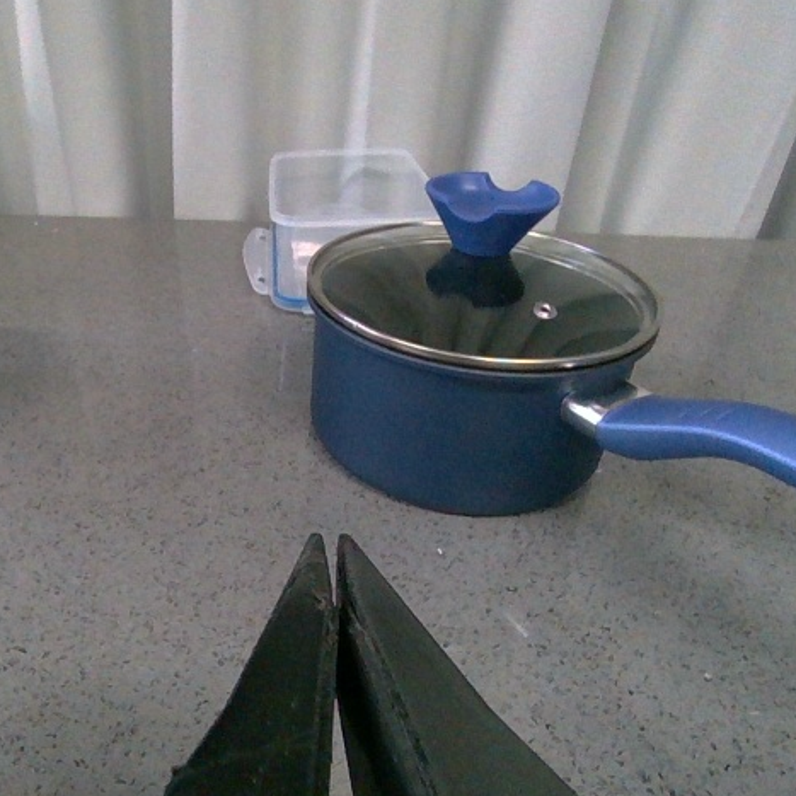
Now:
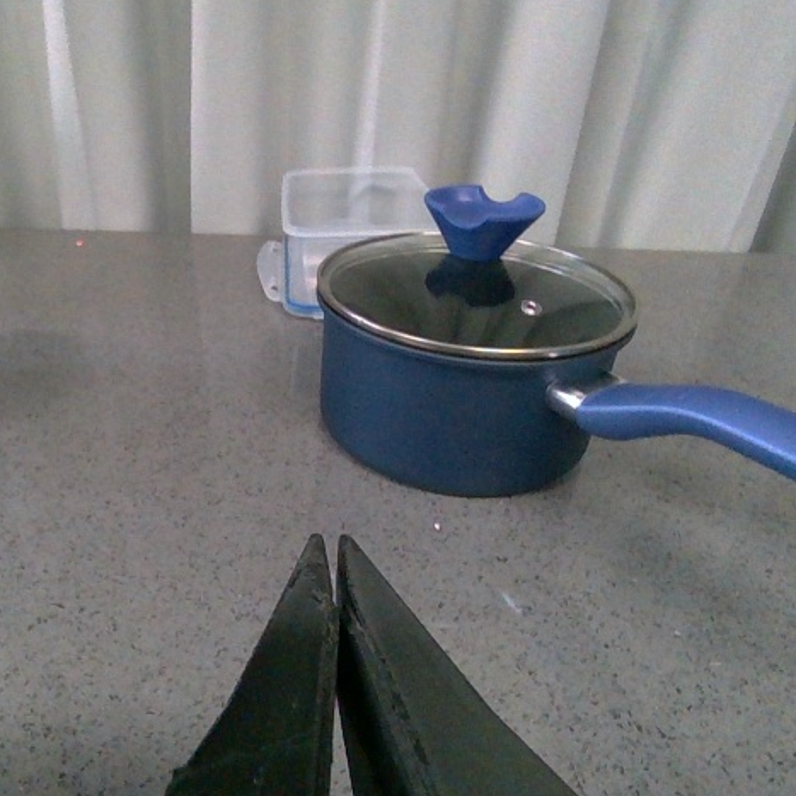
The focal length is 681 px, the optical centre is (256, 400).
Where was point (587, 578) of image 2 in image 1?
[605, 611]
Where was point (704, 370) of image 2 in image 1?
[718, 369]
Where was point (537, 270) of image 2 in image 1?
[548, 265]
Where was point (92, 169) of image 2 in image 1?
[69, 152]
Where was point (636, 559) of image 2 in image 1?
[658, 588]
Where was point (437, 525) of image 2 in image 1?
[439, 550]
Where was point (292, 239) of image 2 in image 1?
[280, 228]
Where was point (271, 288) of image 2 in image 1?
[258, 280]
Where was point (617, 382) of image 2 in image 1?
[638, 393]
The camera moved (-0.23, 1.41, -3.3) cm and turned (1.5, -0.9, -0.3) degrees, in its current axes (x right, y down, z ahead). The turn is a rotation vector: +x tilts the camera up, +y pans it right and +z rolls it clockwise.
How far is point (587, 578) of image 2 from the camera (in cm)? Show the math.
Match in image 1: (605, 611)
Lens distortion: small
With the camera's turn undone = (605, 611) rotated by (-1.5, 0.9, 0.3) degrees = (621, 634)
Disparity in y = 634 − 578 = 56 px
Pixels from centre = 634 − 400 = 234 px
Depth = (focal length × move down − pixels from centre × move ahead) / disparity = (681 × 1.41 − 234 × (-3.3)) / 56 = (960.21 − (-772.2)) / 56 = 1732.41 / 56 = 30.9 cm
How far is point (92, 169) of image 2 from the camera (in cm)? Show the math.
Match in image 1: (69, 152)
Lens distortion: small
With the camera's turn undone = (69, 152) rotated by (-1.5, 0.9, 0.3) degrees = (83, 172)
Disparity in x = 83 − 92 = -9 px, too small to triangulate
Depth by eye ≈ 73.4 cm
